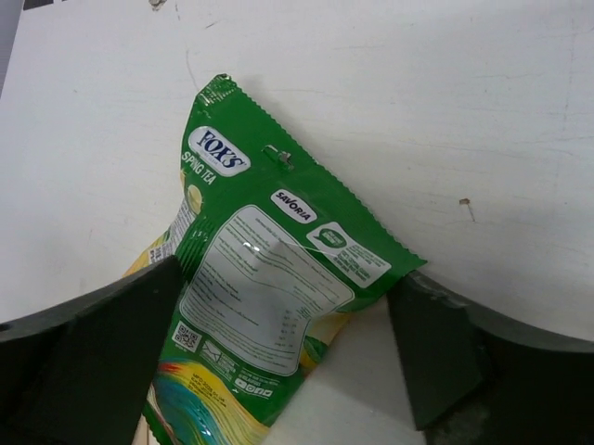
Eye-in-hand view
point x=490, y=155 depth: 134 mm.
lens-to-point x=224, y=37 distance: 221 mm.
less depth (point x=43, y=52 vs point x=497, y=111): Point x=497, y=111.
point x=150, y=267 depth value: 129 mm.
less depth (point x=243, y=41 vs point x=47, y=273): Point x=243, y=41.
point x=150, y=267 / point x=224, y=37 distance: 159 mm.
estimated 3D distance, point x=490, y=155 to point x=497, y=111: 17 mm.
